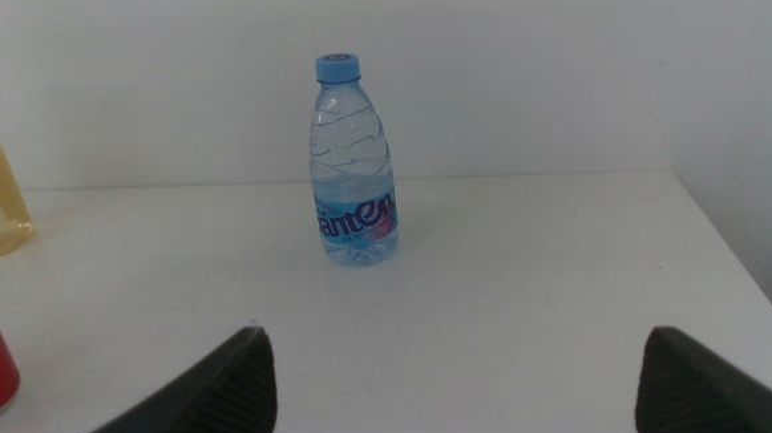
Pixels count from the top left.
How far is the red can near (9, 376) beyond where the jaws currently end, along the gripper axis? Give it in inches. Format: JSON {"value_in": 8.1}
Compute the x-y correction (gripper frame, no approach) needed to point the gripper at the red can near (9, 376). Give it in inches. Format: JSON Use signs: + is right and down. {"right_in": -10.2, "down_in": 5.9}
